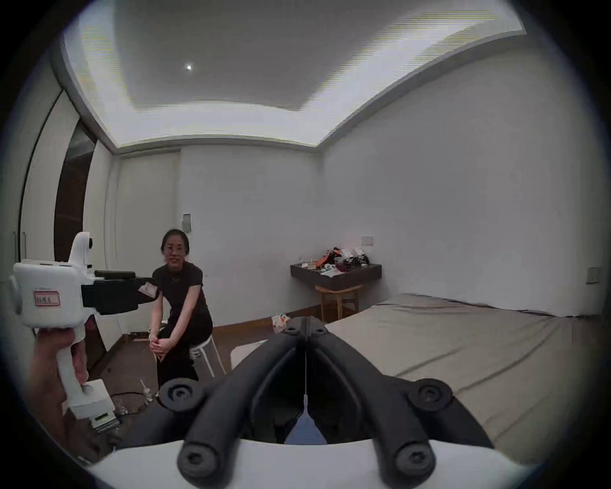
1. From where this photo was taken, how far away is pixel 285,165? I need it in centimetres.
227.8
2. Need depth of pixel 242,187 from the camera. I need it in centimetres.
204.7
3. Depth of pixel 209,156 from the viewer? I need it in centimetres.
185.5
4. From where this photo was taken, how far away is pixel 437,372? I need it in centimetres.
46.0
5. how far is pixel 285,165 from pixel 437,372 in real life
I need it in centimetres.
252.1
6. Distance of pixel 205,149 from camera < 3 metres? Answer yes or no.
Yes.
